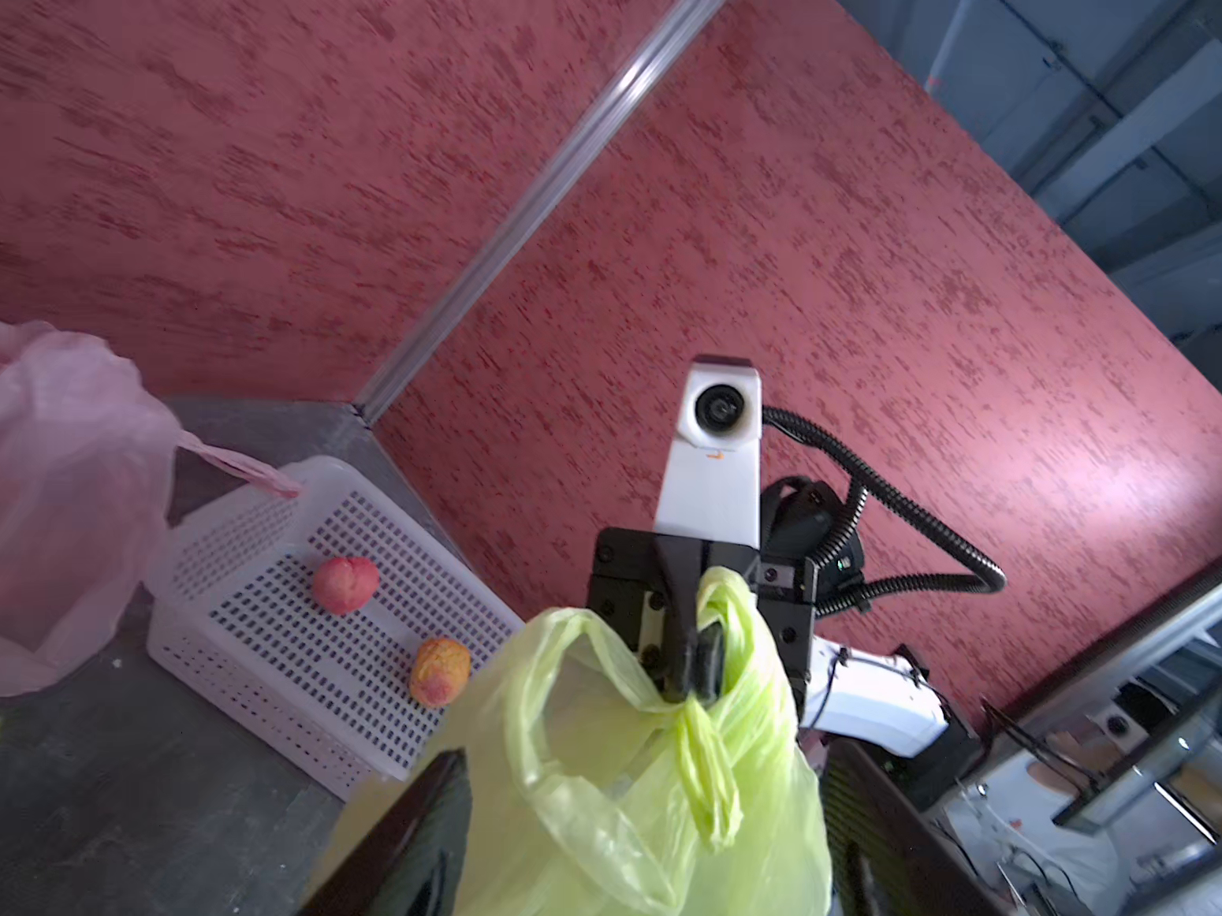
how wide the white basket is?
about 280 mm
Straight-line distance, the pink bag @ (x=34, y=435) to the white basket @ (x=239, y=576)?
about 242 mm
